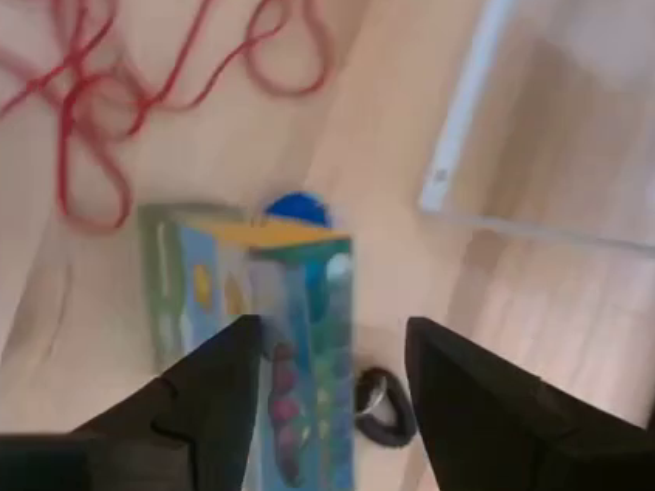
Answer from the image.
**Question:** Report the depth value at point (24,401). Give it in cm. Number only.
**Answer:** 17.2

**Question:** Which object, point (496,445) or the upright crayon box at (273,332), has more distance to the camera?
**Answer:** upright crayon box at (273,332)

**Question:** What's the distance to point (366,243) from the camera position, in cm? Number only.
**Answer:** 24.3

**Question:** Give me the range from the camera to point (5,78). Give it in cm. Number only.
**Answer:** 15.4

